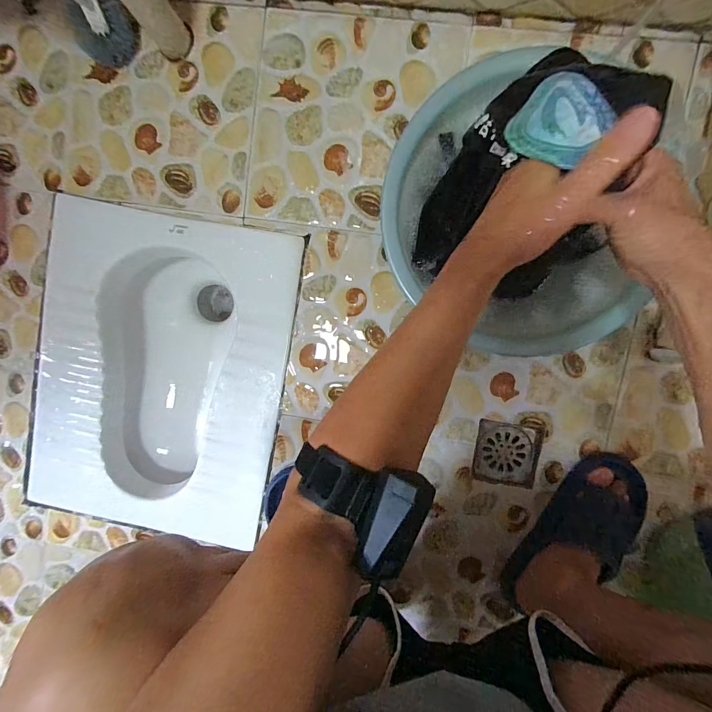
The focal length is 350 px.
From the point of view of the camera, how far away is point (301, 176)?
0.532 meters

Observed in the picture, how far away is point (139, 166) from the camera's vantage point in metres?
0.551

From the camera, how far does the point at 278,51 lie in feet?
1.692

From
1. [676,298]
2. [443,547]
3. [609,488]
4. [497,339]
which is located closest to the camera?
[676,298]

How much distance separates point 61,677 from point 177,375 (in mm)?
589

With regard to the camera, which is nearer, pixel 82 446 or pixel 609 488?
pixel 609 488

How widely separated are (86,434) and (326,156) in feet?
1.989

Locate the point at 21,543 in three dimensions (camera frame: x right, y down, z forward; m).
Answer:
(-0.599, 0.335, 0.631)

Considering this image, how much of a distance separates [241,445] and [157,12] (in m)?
0.612

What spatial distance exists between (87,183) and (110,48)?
0.642ft

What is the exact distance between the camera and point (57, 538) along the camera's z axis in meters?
0.623

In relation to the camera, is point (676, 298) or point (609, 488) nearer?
point (676, 298)

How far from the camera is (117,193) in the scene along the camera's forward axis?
0.559 m

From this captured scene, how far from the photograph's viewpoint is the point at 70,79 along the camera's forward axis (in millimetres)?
545

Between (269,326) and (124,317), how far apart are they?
0.300 metres

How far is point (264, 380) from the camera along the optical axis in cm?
57.0

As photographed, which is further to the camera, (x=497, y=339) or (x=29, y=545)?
(x=29, y=545)

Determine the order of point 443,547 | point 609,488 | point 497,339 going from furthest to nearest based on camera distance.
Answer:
point 443,547
point 609,488
point 497,339

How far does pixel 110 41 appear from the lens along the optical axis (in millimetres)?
516

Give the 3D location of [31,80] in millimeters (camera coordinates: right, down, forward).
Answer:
(-504, -427, 547)

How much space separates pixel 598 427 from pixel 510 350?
207mm

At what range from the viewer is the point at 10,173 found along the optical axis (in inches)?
22.44

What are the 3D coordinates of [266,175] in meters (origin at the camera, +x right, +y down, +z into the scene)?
(-0.136, -0.273, 0.535)
